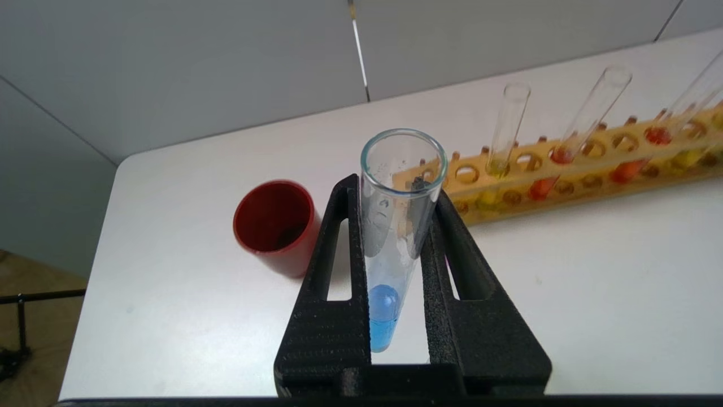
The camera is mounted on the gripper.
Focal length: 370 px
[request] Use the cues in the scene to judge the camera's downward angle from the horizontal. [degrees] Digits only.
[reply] 60
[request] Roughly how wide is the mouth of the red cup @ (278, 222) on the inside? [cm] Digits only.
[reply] 7.5
